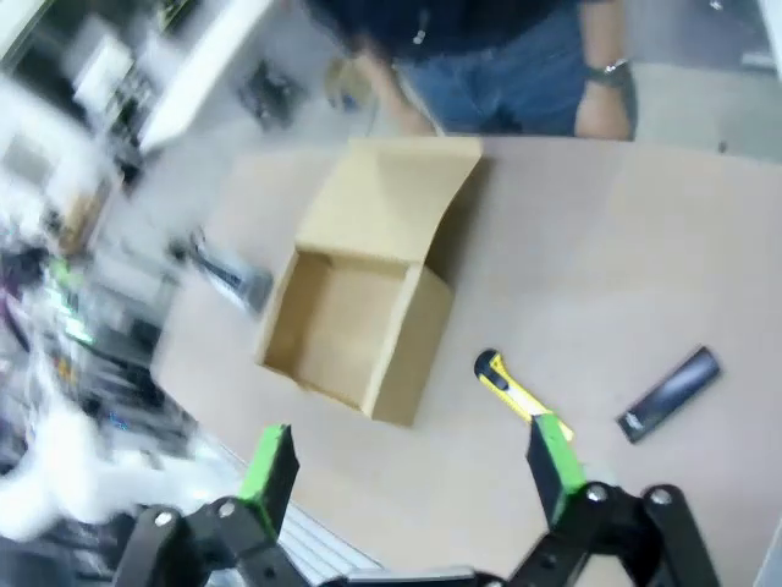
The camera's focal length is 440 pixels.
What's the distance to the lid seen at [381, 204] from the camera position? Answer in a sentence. The camera is separated from the lid seen at [381, 204] by 0.576 m.
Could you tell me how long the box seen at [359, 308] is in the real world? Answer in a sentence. The span of the box seen at [359, 308] along its longest direction is 0.390 m.
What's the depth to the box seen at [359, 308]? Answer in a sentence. The box seen at [359, 308] is at a depth of 0.648 m.
